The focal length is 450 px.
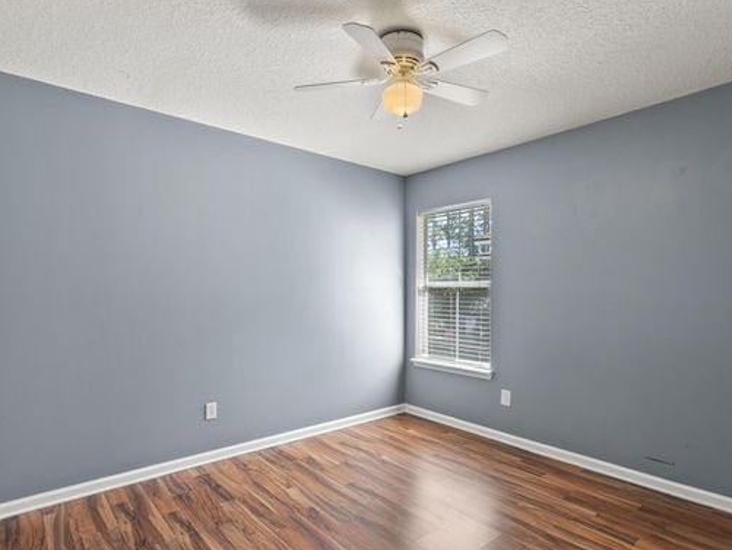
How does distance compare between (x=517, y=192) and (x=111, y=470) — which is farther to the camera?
(x=517, y=192)

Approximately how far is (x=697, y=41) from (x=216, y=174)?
306 centimetres

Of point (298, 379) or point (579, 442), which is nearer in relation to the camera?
point (579, 442)

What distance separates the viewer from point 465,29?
210 cm

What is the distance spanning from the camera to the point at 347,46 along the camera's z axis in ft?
7.45

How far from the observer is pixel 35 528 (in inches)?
94.9

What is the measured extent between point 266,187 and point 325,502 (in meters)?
2.37

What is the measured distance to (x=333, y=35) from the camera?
2.18 metres

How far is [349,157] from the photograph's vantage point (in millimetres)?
4104

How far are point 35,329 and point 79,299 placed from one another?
27 cm

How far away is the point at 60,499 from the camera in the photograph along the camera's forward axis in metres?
2.70

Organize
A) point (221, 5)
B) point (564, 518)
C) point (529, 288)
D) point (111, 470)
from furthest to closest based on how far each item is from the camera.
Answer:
point (529, 288)
point (111, 470)
point (564, 518)
point (221, 5)

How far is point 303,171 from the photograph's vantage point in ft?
12.8

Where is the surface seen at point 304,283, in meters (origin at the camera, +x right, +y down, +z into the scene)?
(-0.52, 0.07, 3.88)

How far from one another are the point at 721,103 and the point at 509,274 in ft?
5.77

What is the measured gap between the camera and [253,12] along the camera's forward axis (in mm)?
2016

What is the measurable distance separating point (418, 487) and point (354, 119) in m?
2.53

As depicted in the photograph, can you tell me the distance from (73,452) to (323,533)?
5.36 feet

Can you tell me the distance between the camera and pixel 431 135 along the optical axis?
3463 millimetres

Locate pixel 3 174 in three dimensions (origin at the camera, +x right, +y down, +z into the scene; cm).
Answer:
(-204, -56, 261)

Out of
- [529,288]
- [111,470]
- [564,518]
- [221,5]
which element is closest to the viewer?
[221,5]

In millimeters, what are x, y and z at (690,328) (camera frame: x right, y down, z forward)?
(2020, 332, 2682)

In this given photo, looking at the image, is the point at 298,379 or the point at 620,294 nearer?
the point at 620,294
